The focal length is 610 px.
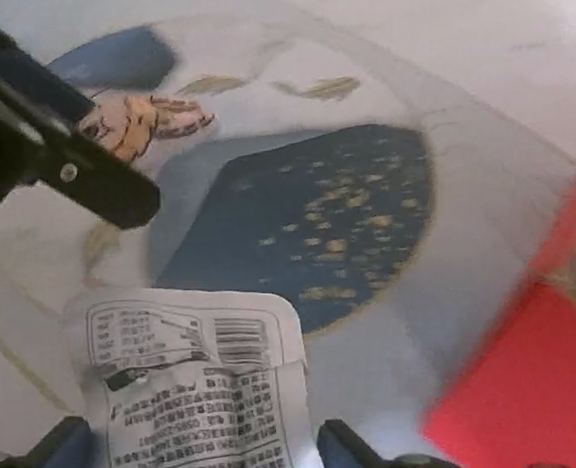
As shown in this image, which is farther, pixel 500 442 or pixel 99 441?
pixel 500 442

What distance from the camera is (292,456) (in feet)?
0.441

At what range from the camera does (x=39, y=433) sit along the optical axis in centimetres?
21.1

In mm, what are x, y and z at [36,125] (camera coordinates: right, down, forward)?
(-54, -25, 123)

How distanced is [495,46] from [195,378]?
0.367 m

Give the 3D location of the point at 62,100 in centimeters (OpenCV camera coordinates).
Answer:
(-7.5, -4.6, 19.3)

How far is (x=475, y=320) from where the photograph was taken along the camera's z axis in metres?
0.266

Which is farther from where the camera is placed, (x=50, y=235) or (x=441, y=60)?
(x=441, y=60)

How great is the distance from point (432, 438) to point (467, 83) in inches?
9.57

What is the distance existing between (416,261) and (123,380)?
179mm

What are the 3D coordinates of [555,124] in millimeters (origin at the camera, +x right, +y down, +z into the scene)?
(174, -73, 365)

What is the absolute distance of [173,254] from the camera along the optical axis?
0.889ft

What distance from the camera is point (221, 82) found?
0.352 metres

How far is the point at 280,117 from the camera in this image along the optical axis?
0.337 meters

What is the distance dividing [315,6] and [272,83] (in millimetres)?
102

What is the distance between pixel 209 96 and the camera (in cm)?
34.2

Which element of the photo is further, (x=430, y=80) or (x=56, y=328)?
(x=430, y=80)

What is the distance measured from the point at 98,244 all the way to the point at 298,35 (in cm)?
20.6

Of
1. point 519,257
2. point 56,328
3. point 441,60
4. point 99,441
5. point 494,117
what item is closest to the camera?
point 99,441

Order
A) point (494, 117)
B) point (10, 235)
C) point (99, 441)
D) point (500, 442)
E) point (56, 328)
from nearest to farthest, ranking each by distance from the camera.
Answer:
point (99, 441)
point (500, 442)
point (56, 328)
point (10, 235)
point (494, 117)

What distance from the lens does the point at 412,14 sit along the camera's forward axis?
0.426 meters

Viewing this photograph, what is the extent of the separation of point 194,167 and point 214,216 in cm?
3.4

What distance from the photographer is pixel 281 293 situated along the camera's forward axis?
264 mm
